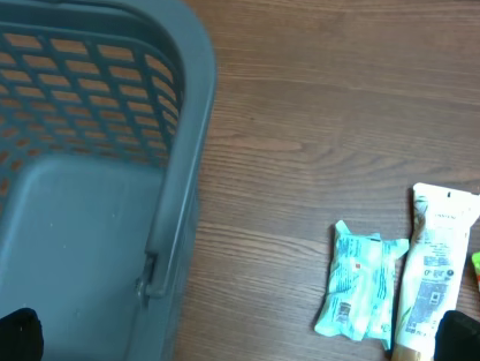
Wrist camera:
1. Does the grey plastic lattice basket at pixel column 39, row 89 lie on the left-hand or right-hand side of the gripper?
Left
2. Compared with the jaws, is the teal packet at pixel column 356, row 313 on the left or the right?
Right
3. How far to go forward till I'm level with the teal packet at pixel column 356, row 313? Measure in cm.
Approximately 23.3 centimeters
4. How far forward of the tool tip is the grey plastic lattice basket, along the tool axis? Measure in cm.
Approximately 25.8 centimeters
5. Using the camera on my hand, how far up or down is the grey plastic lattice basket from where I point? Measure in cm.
1.6 centimeters up
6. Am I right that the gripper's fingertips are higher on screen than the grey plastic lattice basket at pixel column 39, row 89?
No
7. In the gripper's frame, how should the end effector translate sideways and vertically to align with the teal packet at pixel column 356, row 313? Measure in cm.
13.0 centimeters right, then 21.2 centimeters down
